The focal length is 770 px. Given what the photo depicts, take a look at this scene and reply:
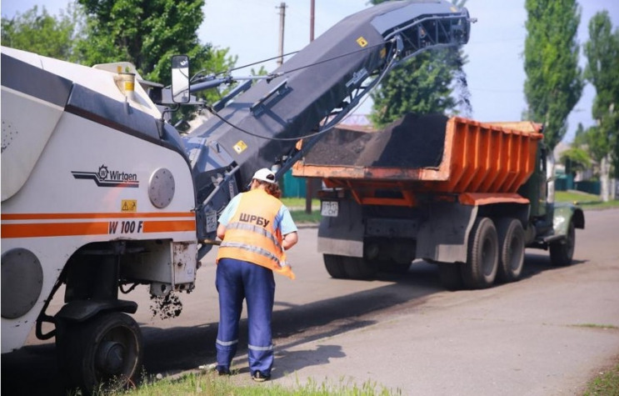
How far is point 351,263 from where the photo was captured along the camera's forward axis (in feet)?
40.4

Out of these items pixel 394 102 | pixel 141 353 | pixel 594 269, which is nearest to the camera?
pixel 141 353

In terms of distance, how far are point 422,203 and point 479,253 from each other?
108 cm

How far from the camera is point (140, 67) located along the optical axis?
1759 centimetres

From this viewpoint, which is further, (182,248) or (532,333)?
(532,333)

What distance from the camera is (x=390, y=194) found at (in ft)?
37.6

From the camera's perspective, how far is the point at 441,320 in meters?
8.82

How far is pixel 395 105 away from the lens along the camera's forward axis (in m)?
27.7

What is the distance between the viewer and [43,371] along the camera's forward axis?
650cm

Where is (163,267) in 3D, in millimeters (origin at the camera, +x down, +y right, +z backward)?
(568, -1197, -6352)

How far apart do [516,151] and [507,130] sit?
563 millimetres

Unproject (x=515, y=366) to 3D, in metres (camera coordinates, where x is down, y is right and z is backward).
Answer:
(1.43, 1.75, -6.57)

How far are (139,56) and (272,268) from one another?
12601 millimetres

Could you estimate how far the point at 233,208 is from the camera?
636 cm

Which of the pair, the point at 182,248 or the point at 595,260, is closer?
the point at 182,248

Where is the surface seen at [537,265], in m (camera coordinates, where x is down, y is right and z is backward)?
(1.31, 4.43, -15.01)

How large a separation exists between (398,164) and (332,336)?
3.61 m

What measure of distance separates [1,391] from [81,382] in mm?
776

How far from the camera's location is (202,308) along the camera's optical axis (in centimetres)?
958

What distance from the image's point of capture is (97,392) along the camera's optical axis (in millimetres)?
5395

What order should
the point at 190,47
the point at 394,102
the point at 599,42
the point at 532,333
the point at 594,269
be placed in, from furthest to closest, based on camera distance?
the point at 599,42 → the point at 394,102 → the point at 190,47 → the point at 594,269 → the point at 532,333

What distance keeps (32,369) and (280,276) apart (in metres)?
6.41
